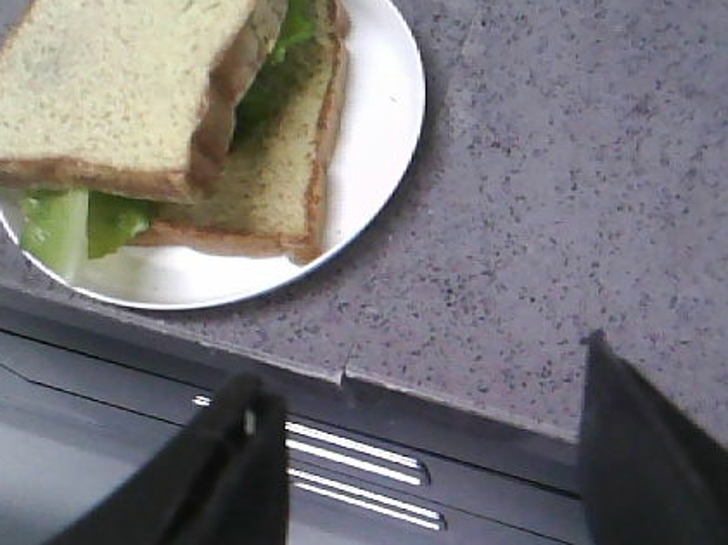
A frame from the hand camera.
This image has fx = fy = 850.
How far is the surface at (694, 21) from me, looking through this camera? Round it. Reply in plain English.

The surface at (694, 21) sits about 37 cm away.

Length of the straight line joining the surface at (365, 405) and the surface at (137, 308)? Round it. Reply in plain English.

Just about 10 cm.

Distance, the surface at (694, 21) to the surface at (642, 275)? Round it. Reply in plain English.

I'd say 13 cm.

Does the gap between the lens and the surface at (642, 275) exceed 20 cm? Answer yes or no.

Yes.

